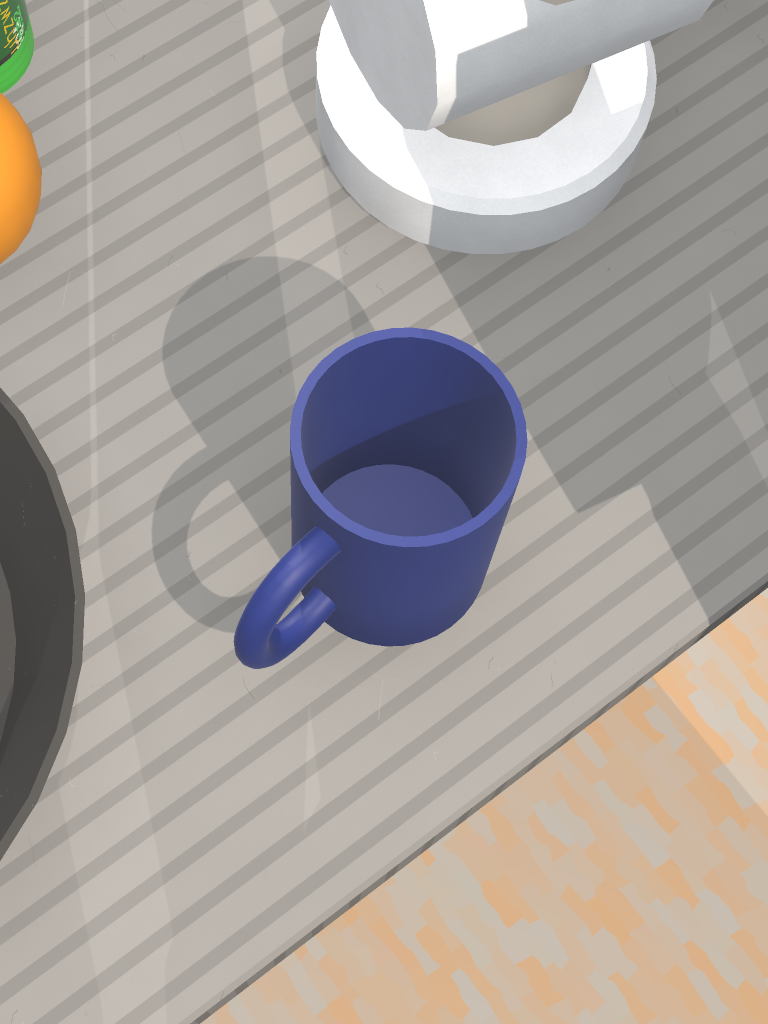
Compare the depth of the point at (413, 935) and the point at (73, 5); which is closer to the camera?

point at (73, 5)

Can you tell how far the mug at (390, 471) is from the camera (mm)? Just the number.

542

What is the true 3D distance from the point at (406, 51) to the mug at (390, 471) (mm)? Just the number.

137

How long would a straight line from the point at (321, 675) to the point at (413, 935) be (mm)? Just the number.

704

